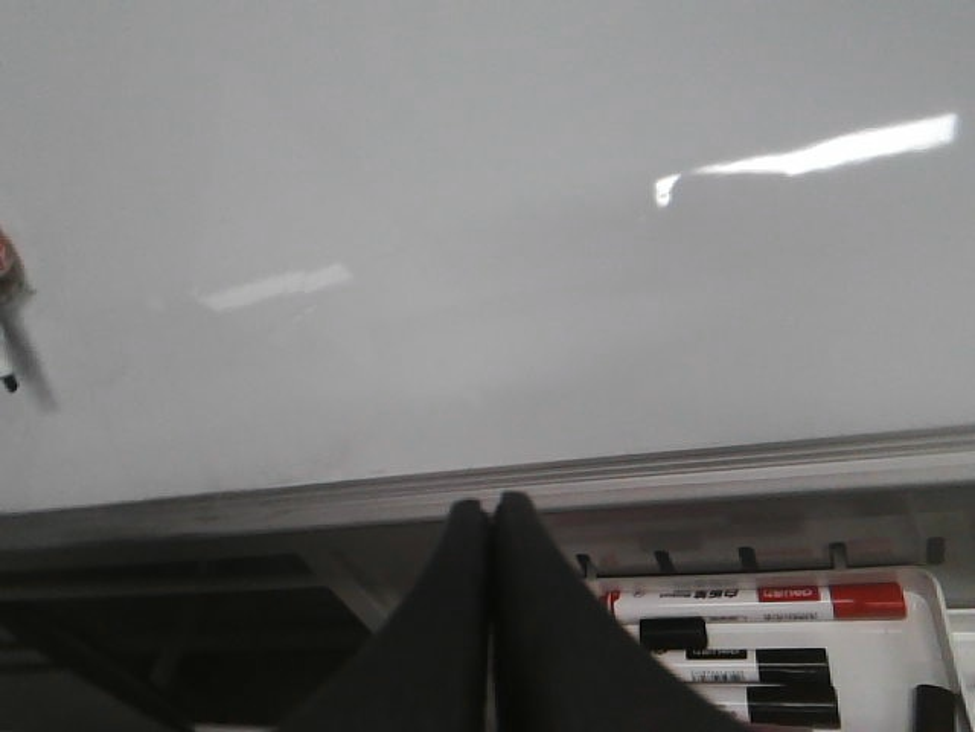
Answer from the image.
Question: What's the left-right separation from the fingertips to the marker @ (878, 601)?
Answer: 183 millimeters to the right

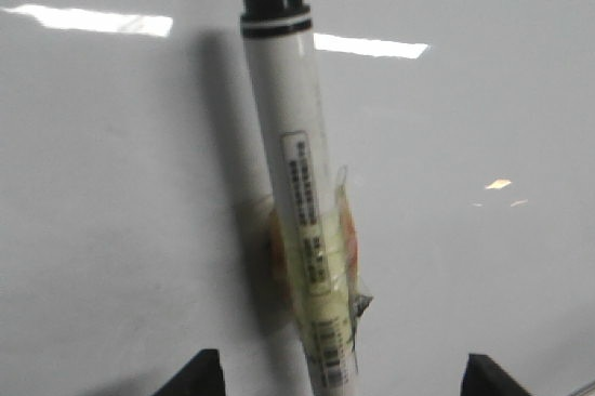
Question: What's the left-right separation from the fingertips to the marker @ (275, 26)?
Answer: 14 millimeters to the left

